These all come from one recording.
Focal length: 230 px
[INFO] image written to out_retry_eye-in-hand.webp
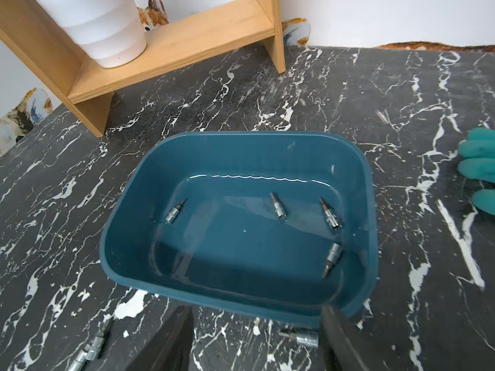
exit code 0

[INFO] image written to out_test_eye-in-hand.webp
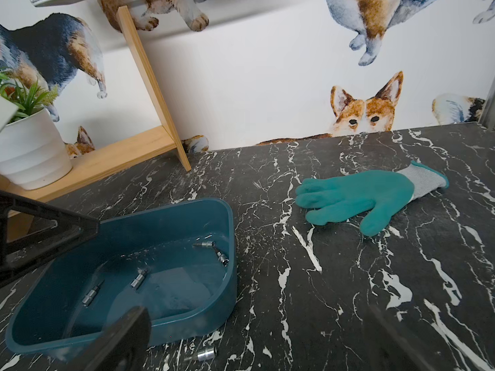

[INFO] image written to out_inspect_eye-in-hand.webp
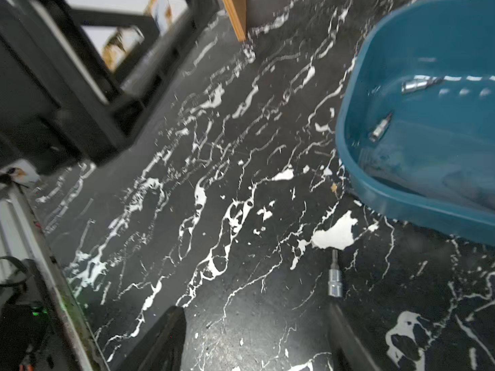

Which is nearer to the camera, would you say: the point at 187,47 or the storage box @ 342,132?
point at 187,47
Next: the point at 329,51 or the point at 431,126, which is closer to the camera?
point at 431,126
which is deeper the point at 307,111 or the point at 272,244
point at 307,111
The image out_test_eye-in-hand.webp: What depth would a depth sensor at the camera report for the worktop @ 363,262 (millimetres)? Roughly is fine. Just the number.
276
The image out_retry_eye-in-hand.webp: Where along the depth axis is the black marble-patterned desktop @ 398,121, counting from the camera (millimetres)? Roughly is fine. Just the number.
295
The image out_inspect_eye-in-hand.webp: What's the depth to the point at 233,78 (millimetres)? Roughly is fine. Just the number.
330
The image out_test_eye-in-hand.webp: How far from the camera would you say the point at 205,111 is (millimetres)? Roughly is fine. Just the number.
592
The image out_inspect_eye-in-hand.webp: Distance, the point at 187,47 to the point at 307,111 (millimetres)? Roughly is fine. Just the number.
175
